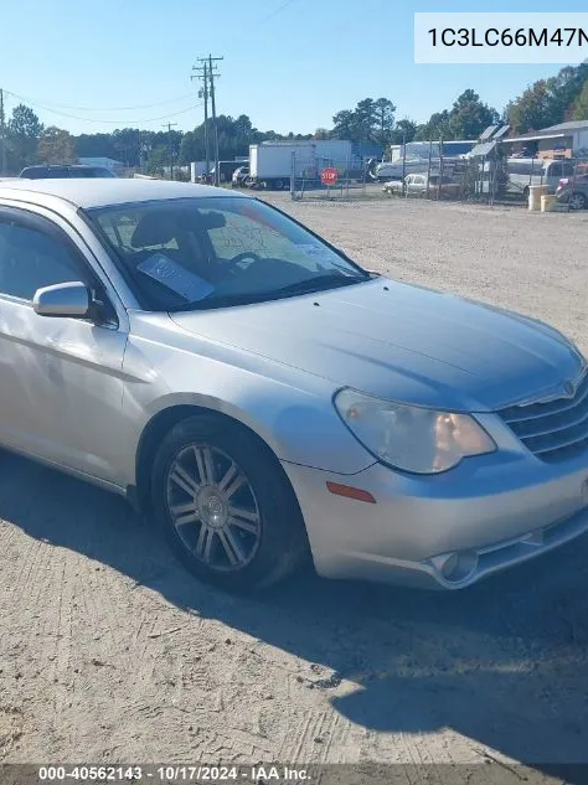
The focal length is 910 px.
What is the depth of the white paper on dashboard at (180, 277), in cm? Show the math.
Edges: (144, 259), (206, 297)
Real span ~ 34.7 cm
Span in pixels = sqrt((206 - 144)**2 + (297 - 259)**2) = 73 px
Depth = focal length * real span / span in pixels = 910 * 34.7 / 73 = 432.6 cm
